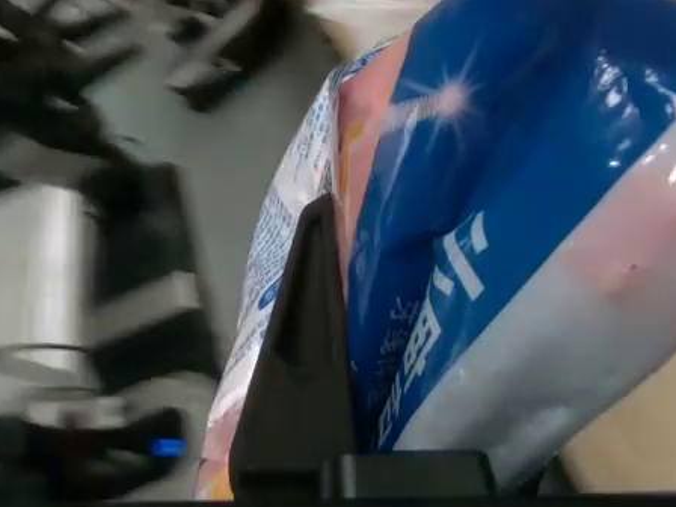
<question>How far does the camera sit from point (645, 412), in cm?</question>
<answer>It's roughly 32.6 cm from the lens.</answer>
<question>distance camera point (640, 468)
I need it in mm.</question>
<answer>Around 315 mm.</answer>
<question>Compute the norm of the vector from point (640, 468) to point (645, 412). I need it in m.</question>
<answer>Approximately 0.034 m.</answer>
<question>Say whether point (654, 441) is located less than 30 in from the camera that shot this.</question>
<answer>yes</answer>
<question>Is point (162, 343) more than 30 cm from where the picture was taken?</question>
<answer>yes</answer>
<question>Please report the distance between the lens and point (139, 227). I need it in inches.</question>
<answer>27.5 in from the camera.</answer>
